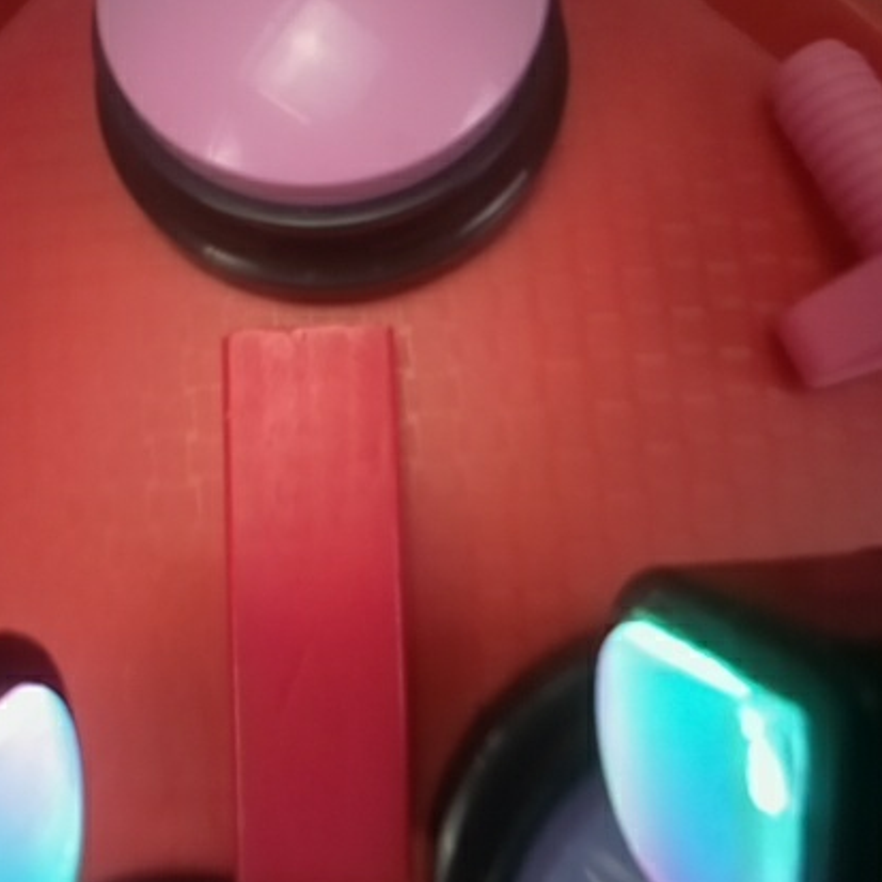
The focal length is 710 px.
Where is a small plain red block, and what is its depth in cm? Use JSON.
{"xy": [312, 524], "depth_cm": 11.6}
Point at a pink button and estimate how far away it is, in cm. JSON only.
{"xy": [319, 54], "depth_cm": 10.1}
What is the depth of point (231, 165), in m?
0.10
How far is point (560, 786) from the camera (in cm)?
11.1
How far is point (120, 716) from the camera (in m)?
0.13
